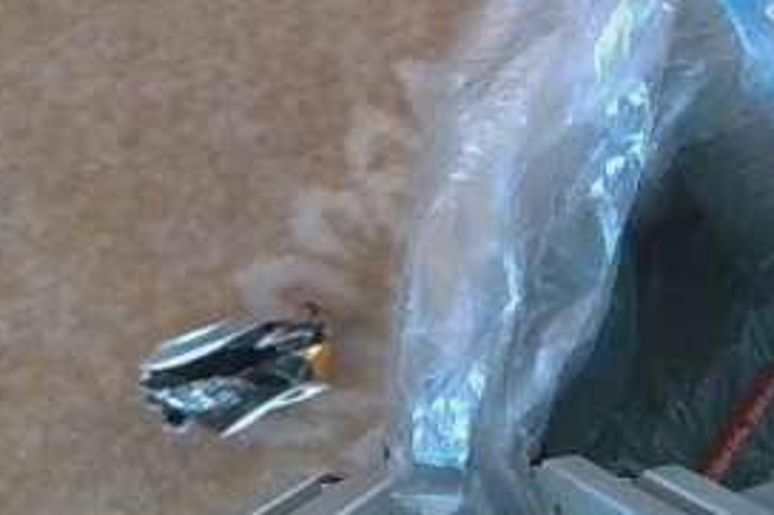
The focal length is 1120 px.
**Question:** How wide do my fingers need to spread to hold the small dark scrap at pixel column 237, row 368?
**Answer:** 4.4 centimeters

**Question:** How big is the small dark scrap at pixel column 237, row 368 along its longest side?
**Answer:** 7.6 centimeters

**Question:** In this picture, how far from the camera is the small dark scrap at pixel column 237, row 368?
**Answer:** 44.7 centimeters

